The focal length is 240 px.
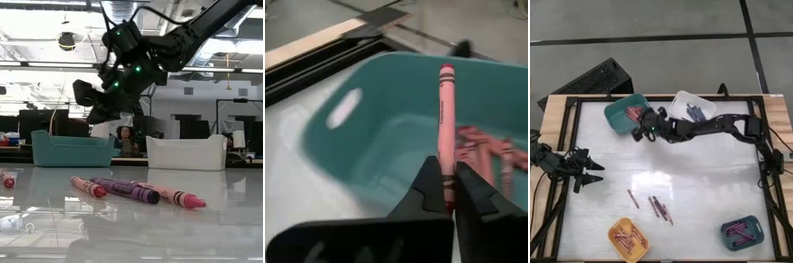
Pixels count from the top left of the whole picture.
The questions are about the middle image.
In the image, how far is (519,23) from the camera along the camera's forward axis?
2170mm

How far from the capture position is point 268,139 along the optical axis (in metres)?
0.308

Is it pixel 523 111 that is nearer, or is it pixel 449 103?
pixel 449 103

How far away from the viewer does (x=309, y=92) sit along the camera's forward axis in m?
0.364

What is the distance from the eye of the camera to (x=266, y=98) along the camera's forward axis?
0.348m

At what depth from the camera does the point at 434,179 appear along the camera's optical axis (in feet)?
0.271

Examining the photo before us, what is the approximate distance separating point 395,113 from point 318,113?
4.23 inches

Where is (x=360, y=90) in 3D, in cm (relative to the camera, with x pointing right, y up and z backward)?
(-3.6, 4.2, -25.1)

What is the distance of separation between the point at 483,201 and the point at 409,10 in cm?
308.4

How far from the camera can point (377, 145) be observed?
26.4cm

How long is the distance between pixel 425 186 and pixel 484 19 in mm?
2715

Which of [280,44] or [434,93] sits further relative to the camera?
[280,44]

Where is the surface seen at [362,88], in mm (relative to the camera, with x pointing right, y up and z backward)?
(-34, 45, -254)

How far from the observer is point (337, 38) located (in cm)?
43.8

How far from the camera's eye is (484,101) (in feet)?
0.795

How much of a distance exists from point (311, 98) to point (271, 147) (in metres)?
0.090

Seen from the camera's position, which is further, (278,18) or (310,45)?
(278,18)
